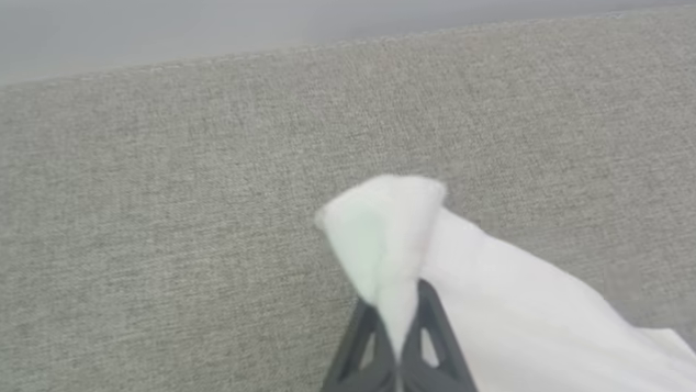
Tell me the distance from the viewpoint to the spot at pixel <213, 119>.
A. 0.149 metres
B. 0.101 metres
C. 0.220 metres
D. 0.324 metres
C
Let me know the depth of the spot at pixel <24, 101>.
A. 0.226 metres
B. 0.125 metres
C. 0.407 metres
A
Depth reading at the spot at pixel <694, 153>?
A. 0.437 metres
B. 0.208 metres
B
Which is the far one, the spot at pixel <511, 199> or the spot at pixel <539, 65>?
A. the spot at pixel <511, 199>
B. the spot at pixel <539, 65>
B
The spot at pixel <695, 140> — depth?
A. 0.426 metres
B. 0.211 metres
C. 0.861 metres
B
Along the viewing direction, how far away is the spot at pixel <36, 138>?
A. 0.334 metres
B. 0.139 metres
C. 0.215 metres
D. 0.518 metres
C
